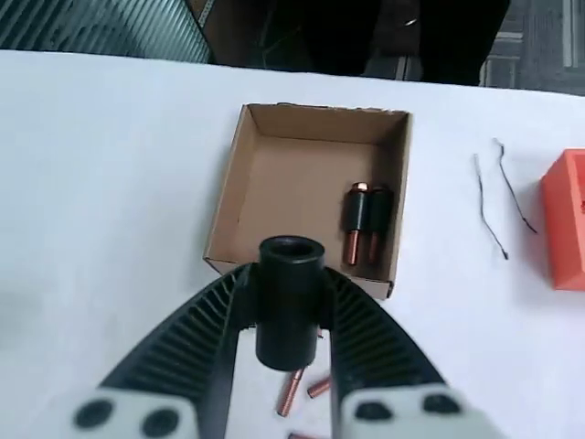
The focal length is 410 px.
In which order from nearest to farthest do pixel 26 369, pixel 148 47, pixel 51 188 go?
pixel 26 369 < pixel 51 188 < pixel 148 47

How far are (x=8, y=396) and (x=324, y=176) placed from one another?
0.342m

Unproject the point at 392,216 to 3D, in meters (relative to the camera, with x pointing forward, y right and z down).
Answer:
(0.338, 0.075, -0.003)

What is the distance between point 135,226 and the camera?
1.326 ft

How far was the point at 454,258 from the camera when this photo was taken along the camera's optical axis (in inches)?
13.69

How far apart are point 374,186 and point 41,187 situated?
0.347 metres

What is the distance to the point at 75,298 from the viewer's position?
0.384m

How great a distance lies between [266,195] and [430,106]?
18.3 centimetres

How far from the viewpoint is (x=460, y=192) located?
0.369 metres

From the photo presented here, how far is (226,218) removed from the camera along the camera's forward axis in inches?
14.00

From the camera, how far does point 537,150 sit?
1.219ft

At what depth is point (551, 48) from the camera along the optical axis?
115.1 cm

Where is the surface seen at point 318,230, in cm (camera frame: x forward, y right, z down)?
(37.2, 1.6, 1.0)

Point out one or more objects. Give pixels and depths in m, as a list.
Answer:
- cardboard box (274,197): 0.392 m
- upright black sleeve (291,307): 0.126 m

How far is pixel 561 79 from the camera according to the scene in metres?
1.111

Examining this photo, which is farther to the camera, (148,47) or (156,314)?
(148,47)

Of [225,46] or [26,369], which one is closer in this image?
[26,369]

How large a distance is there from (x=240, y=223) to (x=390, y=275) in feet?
0.512
